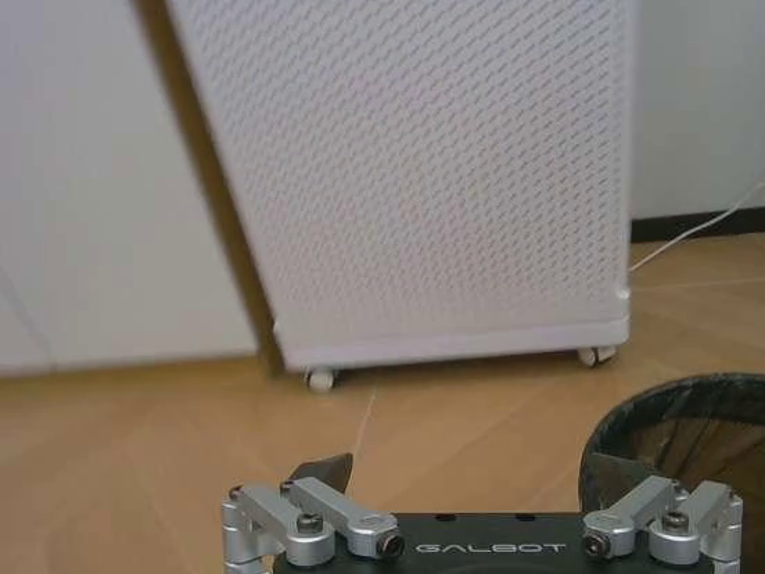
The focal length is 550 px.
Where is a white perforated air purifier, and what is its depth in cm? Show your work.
Pixel: (423, 153)
Edges: (233, 194), (628, 194)
Apparent span = 628 − 233 = 395 px
True span ≈ 53.8 cm
Depth = focal length × true span ÷ apparent span = 550 × 53.8 ÷ 395 = 74.9 cm
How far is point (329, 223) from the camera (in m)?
0.765
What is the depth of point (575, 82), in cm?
64.9
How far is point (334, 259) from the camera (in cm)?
79.4
